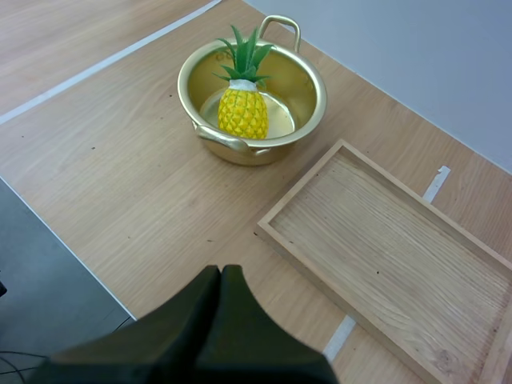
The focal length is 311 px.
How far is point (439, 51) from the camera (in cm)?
38.4
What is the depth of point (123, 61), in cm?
43.3
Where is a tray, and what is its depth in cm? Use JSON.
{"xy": [384, 240], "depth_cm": 34.4}
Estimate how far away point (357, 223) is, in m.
0.350
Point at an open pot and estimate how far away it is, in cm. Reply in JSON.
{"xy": [272, 151], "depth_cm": 34.0}
